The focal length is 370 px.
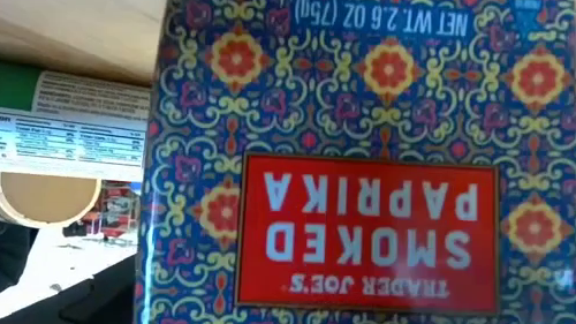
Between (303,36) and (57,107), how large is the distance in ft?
0.297

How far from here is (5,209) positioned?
0.669 ft

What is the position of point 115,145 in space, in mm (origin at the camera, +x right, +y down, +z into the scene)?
(-55, -5, 121)

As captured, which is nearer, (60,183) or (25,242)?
(60,183)

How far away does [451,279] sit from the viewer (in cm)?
5.4

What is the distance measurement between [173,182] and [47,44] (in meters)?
0.080

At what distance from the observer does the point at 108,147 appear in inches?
4.73

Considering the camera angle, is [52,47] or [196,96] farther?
[52,47]

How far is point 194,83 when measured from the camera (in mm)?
57

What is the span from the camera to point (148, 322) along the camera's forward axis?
0.174 feet

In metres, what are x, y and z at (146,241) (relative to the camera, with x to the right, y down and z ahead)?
(-0.021, 0.012, 0.055)

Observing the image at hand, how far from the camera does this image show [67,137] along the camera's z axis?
4.53 inches

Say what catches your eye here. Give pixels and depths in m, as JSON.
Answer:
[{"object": "red-lidded smoked paprika tin", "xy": [379, 179], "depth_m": 0.056}, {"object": "green-capped jar", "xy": [35, 121], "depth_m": 0.111}]

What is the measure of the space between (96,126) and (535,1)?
0.378 ft

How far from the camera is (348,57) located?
0.189 feet

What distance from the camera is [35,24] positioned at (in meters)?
0.096

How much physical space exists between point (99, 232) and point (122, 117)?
3.646m

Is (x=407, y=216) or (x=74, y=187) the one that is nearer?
(x=407, y=216)
